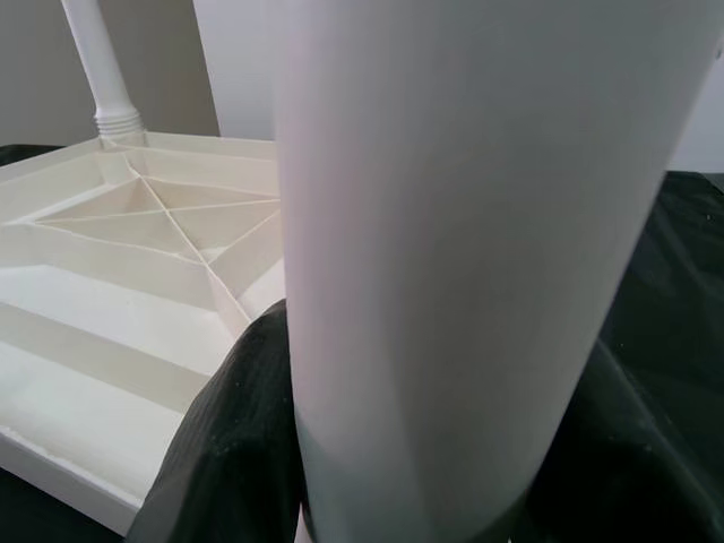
The camera's distance to the spot at (x=84, y=154) comes out to 18.0 inches.
From the viewpoint of this photo, the spot at (x=372, y=446) is 2.1 inches away.
The real-world distance between the spot at (x=661, y=296) and the spot at (x=55, y=330) is approximately 12.5 inches.
The vector from the spot at (x=28, y=410) to the spot at (x=692, y=393) has a length of 10.7 inches.
The camera sees the spot at (x=55, y=330) at a depth of 8.8 inches.
From the lens, the spot at (x=580, y=205) is about 1.8 inches away.
The Euclidean distance from the spot at (x=84, y=154) to the spot at (x=580, y=205) measures 20.4 inches.
